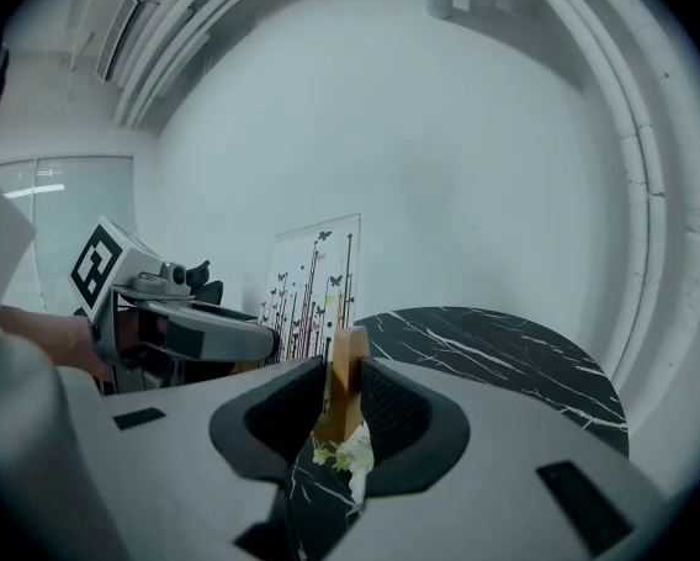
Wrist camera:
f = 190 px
Of the spot at pixel (210, 253) and the spot at pixel (417, 135), which lies nearer to the camera?
the spot at pixel (417, 135)

How far from the camera would you say the spot at pixel (378, 291) is? Report lengths in millimeters.
767 millimetres

How far into the scene is the spot at pixel (205, 234), counting from the camera? Report lengths in millimeters.
1136 millimetres

